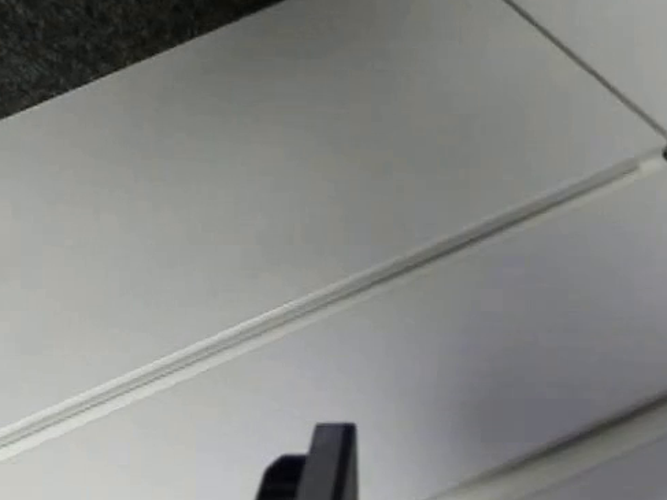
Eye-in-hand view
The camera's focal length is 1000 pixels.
Estimate the camera's range to pixel (x=659, y=289). Report lengths in cm. Roughly is fine. Tell me briefly.

I'd say 52 cm.

Estimate the camera's range to pixel (x=540, y=330). Report lengths in cm. Roughly is fine. Tell me briefly.

I'd say 53 cm.

Estimate the camera's range to pixel (x=338, y=267). Report lengths in cm. Roughly is fine. Tell me briefly.

I'd say 67 cm.

Estimate the camera's range to pixel (x=547, y=41). Report lengths in cm. Roughly is fine. Tell me briefly.

I'd say 83 cm.

Estimate the camera's range to pixel (x=91, y=469). Report lengths in cm. Roughly is fine. Tell me briefly.

I'd say 59 cm.

Estimate the camera's range to pixel (x=412, y=451). Report lengths in cm. Roughly is fine. Tell me briefly.

I'd say 50 cm.

Distance of pixel (x=154, y=271) from the lens? Report lengths in cm. Roughly is fine. Tell me briefly.

Its depth is about 77 cm.

